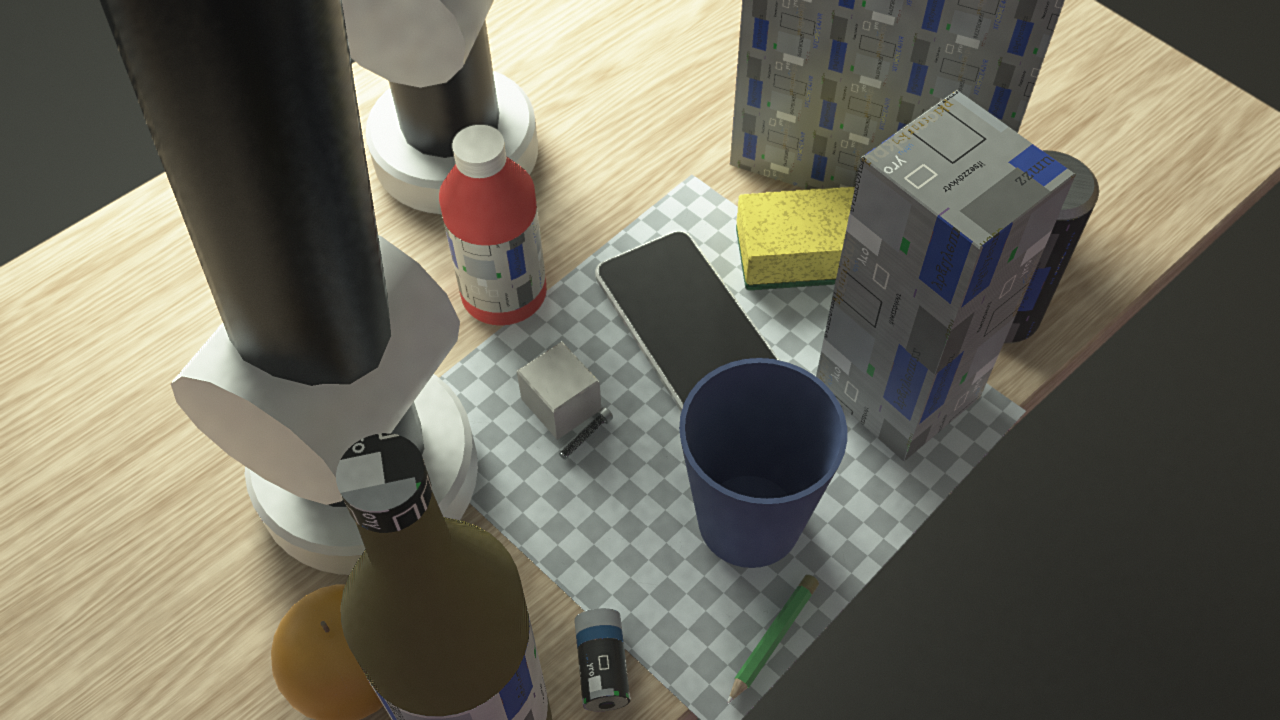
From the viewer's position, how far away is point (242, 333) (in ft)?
1.834

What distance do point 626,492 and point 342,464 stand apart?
1.128 ft

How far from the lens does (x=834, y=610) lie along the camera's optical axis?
70.4cm

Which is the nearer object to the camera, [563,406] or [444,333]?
[444,333]

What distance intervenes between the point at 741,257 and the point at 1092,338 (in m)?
0.237

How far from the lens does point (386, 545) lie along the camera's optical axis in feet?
1.421

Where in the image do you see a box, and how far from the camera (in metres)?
(935,268), 0.615 metres

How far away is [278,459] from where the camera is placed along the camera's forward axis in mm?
624

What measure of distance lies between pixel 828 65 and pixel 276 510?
434mm

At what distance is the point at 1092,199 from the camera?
0.699 m

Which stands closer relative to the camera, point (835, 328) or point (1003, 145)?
point (1003, 145)

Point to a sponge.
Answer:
(792, 237)

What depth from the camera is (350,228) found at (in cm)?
51.0

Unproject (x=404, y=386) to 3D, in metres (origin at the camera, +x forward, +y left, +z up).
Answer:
(0.631, 0.121, -0.014)

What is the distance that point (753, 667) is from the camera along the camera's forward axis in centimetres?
67.7

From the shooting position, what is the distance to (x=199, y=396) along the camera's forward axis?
1.986ft

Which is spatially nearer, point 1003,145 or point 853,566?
point 1003,145

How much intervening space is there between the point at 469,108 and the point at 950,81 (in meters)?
0.313

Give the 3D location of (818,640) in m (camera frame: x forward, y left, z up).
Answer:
(1.421, -0.207, -0.325)
